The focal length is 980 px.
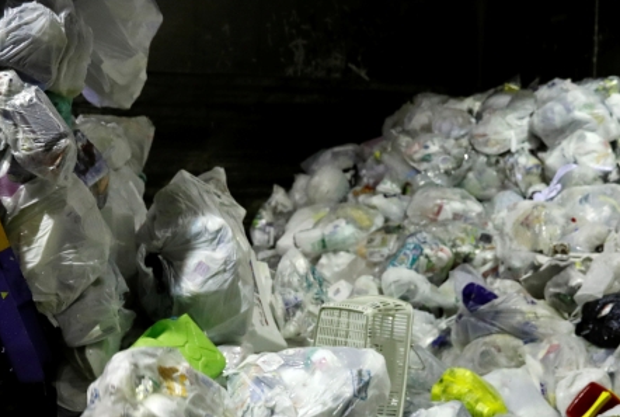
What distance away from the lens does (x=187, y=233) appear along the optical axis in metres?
3.37

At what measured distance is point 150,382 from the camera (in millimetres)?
2565

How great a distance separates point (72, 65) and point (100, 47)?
28 cm

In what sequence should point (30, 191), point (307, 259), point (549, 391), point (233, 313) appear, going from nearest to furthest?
1. point (30, 191)
2. point (233, 313)
3. point (549, 391)
4. point (307, 259)

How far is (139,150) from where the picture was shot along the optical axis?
143 inches

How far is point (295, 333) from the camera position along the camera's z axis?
14.8ft

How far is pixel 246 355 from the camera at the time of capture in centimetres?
325

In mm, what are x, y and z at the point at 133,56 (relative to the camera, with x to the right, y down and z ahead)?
(-589, -505, 3279)

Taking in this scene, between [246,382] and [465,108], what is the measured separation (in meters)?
4.44

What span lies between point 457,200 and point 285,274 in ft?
4.17

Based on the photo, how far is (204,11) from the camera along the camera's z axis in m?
7.23

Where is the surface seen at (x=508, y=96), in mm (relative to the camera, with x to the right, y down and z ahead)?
(1362, -767, 6818)

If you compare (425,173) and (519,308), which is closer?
(519,308)

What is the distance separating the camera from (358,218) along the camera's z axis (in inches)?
242

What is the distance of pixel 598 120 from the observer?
614cm

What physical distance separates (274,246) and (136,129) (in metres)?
3.02

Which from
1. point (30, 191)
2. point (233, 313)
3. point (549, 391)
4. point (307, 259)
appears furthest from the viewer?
point (307, 259)

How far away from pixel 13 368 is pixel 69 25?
104 centimetres

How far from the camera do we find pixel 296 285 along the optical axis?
16.8 ft

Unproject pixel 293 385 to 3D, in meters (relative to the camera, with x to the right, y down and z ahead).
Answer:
(-0.05, 0.52, 2.83)

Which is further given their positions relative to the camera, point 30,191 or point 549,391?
point 549,391

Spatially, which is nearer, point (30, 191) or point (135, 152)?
point (30, 191)

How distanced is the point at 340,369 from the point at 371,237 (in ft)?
10.1
